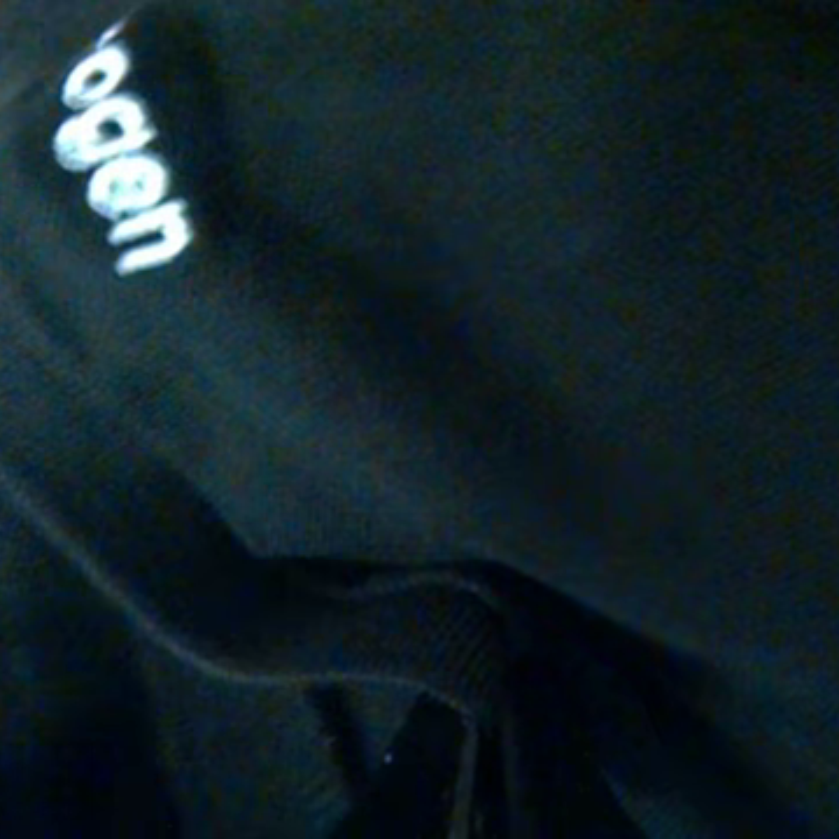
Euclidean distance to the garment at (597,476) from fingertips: 1.2 inches
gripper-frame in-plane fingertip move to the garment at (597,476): 0.6 inches to the right; 0.9 inches up
